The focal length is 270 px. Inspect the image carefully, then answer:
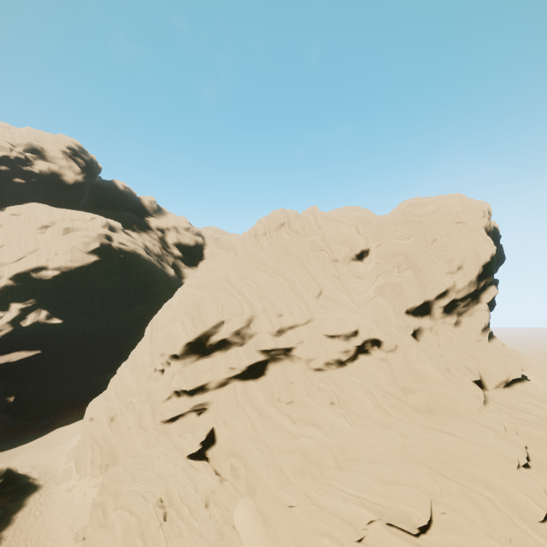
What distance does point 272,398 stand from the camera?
27625 millimetres

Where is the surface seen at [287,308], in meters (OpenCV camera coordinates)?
(1.55, 3.82, 30.16)

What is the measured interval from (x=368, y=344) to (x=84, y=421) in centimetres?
3370

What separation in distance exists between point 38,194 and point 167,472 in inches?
2879

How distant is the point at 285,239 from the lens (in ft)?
135

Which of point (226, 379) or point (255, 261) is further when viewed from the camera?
point (255, 261)

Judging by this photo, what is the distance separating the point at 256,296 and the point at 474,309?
73.8 feet

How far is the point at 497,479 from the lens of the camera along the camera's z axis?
57.5 ft

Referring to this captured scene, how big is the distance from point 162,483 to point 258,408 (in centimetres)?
966

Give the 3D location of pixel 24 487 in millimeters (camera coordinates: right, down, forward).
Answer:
(-25706, 22090, 28219)

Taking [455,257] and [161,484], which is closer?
[161,484]

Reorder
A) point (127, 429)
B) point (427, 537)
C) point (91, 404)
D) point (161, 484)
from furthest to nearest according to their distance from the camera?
point (91, 404)
point (127, 429)
point (161, 484)
point (427, 537)

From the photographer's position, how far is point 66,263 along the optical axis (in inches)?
2095

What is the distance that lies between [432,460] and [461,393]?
6.62 metres

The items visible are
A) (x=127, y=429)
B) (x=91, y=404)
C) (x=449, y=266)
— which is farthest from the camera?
(x=91, y=404)

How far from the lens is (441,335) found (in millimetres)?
27422

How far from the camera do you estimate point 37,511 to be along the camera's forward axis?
25797mm

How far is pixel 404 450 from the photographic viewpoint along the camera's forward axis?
2039cm

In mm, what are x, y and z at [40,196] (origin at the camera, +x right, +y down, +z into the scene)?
(-56310, -18701, 66125)

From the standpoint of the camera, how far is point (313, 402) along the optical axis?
25.8m

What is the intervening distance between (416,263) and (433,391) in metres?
12.2

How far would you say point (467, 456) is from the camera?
19.0m

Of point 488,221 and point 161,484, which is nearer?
point 161,484
